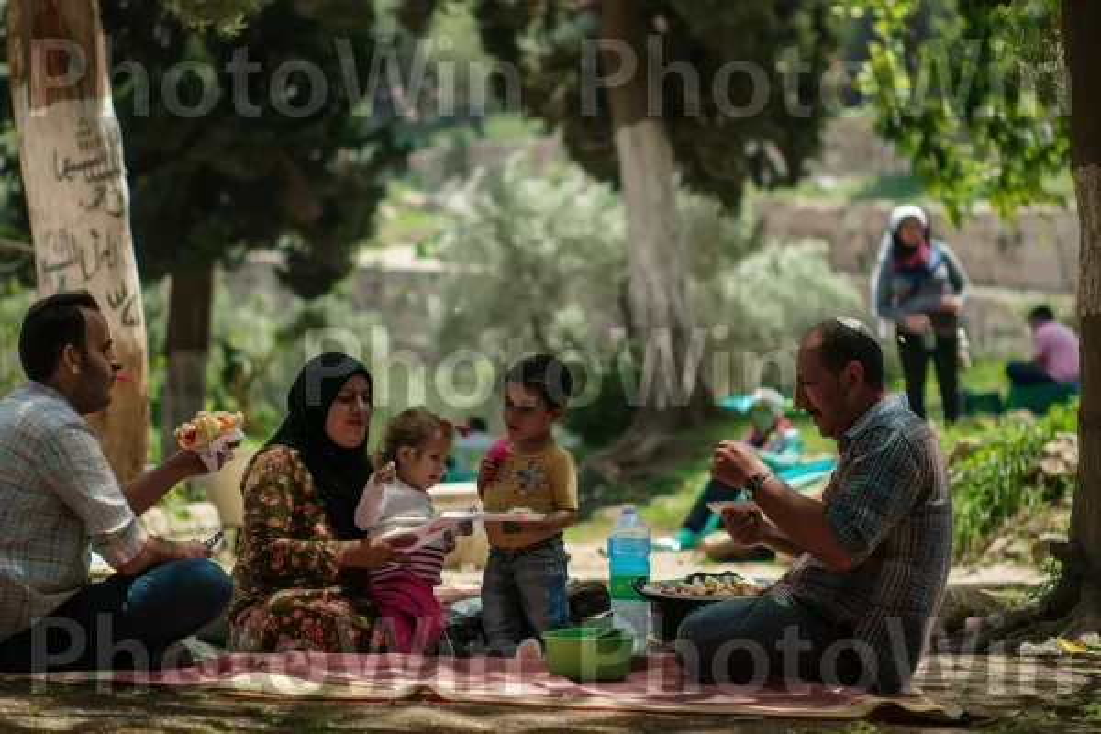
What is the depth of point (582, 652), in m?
10.279
